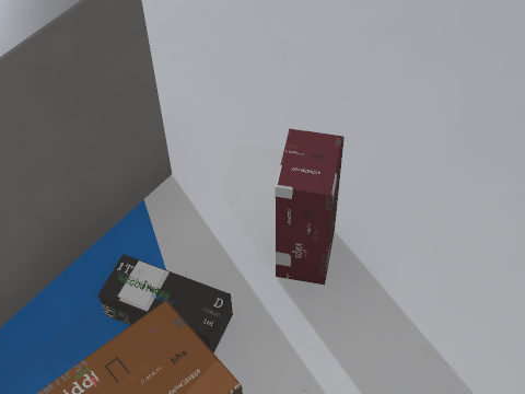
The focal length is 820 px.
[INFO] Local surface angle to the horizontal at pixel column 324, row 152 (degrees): 0
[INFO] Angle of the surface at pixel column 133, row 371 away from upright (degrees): 90
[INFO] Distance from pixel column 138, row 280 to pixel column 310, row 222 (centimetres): 9
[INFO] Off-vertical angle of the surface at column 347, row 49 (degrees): 90
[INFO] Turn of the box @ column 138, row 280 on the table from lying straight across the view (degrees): 23
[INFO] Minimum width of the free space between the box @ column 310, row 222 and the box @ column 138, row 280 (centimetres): 3
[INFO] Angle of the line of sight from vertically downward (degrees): 35
